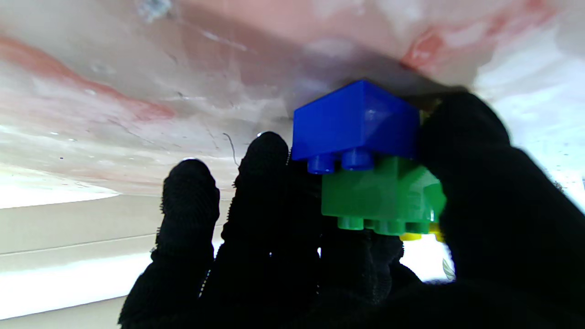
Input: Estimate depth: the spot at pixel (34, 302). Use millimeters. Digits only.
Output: 308
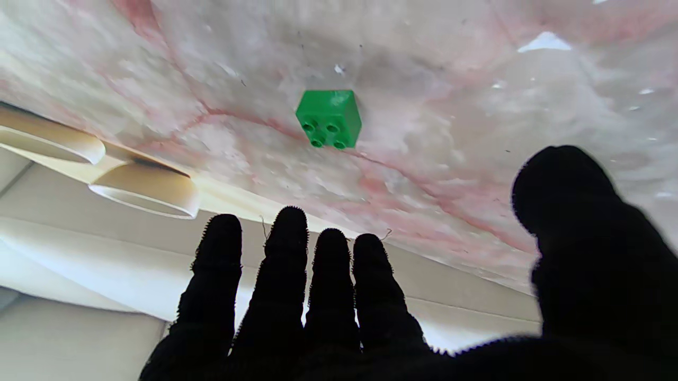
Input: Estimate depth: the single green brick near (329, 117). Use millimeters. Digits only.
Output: 170
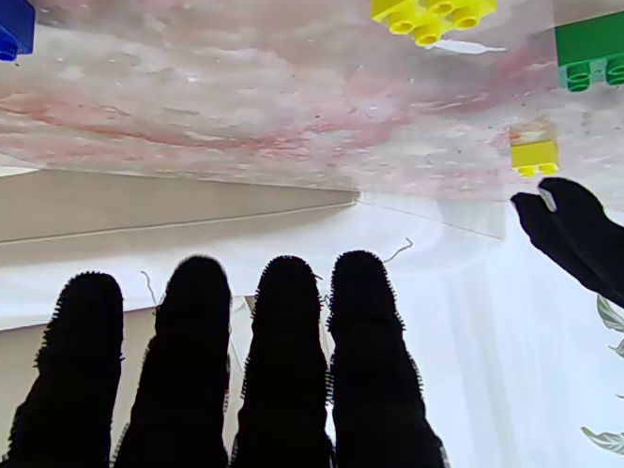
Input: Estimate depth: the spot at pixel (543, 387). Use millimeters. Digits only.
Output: 749
